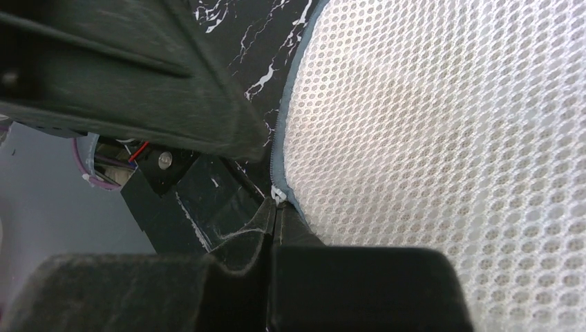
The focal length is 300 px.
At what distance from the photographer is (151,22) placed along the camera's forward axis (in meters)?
0.090

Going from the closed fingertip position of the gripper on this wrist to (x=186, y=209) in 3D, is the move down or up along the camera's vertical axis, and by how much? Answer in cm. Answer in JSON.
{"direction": "down", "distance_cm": 2.4}

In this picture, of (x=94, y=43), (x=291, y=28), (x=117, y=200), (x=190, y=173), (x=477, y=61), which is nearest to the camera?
(x=94, y=43)

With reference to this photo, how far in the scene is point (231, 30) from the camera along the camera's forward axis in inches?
12.63

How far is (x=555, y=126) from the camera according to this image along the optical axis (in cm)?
9.7

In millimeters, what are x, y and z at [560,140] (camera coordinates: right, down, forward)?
(86, -9, 95)

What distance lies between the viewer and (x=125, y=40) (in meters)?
0.089

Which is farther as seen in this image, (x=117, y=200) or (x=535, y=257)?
(x=117, y=200)

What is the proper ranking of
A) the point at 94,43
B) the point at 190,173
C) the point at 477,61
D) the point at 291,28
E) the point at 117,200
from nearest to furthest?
the point at 94,43 < the point at 477,61 < the point at 291,28 < the point at 190,173 < the point at 117,200

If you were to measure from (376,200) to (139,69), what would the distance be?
9.6 cm

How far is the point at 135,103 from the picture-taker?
0.094 meters

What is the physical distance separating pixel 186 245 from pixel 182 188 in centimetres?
5.9

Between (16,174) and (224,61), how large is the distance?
413mm

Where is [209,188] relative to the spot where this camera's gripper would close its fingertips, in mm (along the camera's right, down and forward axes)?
(-76, 2, 151)

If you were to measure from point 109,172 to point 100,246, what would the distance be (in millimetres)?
89

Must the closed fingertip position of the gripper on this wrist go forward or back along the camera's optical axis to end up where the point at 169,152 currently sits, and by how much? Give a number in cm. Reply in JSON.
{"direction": "forward", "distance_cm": 17.3}

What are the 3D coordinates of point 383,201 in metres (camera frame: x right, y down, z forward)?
(0.035, 0.013, 0.118)

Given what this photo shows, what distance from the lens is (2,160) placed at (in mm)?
495

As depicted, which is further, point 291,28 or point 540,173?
point 291,28

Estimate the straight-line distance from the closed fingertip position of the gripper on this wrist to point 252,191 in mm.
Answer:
131

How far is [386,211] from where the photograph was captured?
11.6 centimetres

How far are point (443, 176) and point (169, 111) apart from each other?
0.329 ft

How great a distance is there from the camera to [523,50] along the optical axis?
0.356 ft

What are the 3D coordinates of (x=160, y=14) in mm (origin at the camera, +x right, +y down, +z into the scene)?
(-40, -47, 90)

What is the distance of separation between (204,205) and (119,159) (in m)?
0.152

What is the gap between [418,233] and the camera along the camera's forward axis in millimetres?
108

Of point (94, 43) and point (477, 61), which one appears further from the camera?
point (477, 61)
